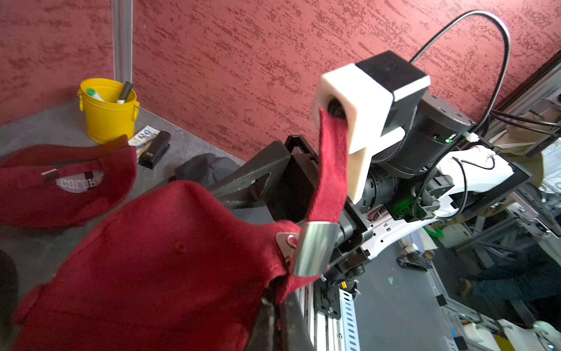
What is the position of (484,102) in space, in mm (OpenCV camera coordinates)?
(563, -183, 539)

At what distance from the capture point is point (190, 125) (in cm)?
71.1

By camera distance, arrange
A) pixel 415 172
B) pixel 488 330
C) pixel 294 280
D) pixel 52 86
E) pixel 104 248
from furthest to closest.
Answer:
1. pixel 488 330
2. pixel 52 86
3. pixel 415 172
4. pixel 104 248
5. pixel 294 280

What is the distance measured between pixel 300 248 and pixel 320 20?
570 millimetres

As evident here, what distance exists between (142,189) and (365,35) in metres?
0.64

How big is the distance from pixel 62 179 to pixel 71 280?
0.40 metres

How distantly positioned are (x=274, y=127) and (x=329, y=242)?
60.7cm

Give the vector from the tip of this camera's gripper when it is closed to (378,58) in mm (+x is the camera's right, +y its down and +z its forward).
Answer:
(51, -105, 5)

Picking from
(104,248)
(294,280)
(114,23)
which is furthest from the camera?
(114,23)

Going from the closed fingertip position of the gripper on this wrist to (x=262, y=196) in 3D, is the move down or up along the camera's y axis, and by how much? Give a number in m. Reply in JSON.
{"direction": "up", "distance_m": 0.031}

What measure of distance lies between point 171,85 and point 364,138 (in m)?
0.71

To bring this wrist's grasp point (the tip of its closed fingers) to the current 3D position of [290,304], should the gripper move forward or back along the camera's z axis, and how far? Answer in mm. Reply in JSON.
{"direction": "back", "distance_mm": 21}

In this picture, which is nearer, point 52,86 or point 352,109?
point 352,109

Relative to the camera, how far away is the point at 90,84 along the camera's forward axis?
43.4 centimetres

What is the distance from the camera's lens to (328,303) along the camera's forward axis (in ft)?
1.54

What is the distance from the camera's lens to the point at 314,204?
0.266 feet

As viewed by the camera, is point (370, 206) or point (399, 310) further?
point (399, 310)

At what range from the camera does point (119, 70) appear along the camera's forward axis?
611 mm

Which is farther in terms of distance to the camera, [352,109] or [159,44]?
[159,44]

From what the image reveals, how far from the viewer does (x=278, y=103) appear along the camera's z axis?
62.0 centimetres

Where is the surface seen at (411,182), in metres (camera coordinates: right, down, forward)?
(0.145, 0.008, 0.213)

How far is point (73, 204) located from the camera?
1.175 ft

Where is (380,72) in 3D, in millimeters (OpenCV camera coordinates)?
(49, -45, 94)

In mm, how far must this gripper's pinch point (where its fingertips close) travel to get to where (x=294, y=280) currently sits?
18

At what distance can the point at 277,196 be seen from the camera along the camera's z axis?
0.18m

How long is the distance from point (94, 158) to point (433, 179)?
0.59 metres

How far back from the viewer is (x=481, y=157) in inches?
12.72
